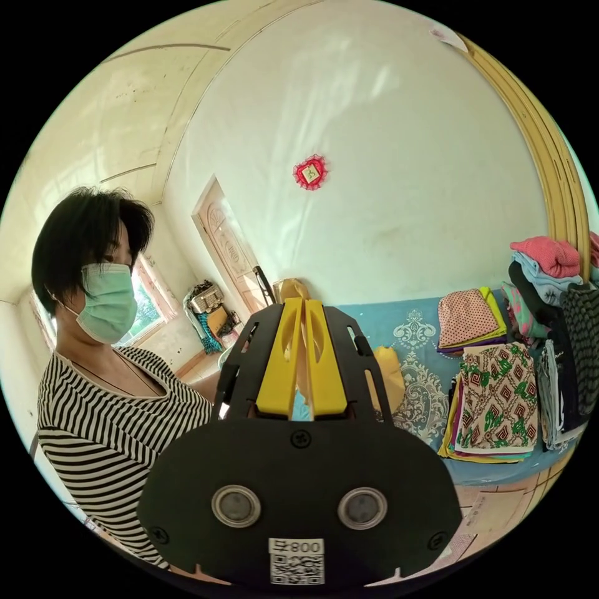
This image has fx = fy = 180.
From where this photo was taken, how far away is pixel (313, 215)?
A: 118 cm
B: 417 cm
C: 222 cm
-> A
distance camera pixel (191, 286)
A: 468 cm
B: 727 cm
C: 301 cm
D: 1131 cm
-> C
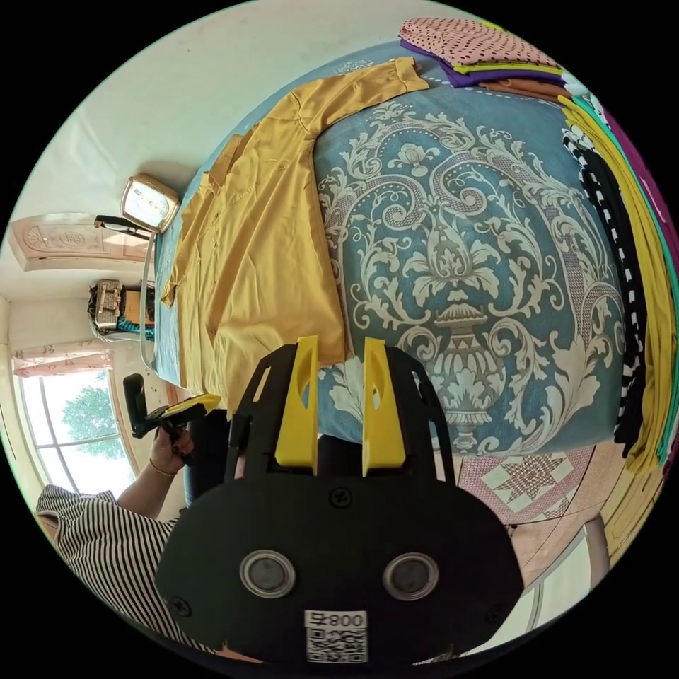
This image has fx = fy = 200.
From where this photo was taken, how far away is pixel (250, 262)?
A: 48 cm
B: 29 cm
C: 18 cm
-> B
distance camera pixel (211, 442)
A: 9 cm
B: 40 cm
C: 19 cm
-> B
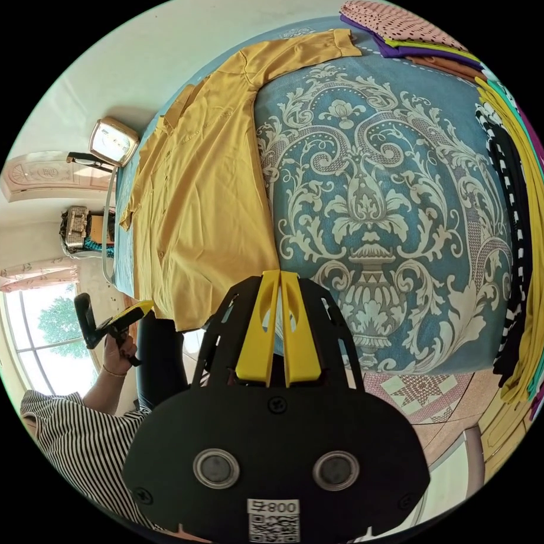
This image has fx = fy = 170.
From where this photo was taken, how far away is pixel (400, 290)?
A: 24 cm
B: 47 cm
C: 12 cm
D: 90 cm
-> C
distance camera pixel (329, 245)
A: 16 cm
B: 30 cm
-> A
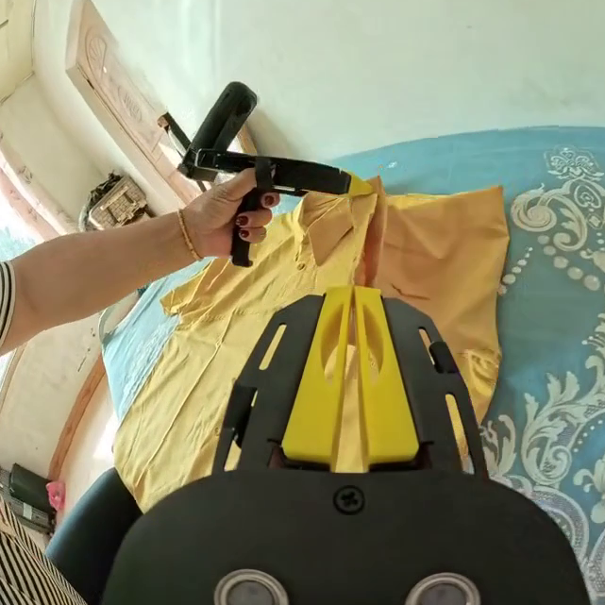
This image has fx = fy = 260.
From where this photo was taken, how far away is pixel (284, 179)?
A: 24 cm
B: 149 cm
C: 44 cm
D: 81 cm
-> A
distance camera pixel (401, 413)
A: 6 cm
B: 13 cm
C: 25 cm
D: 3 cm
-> A
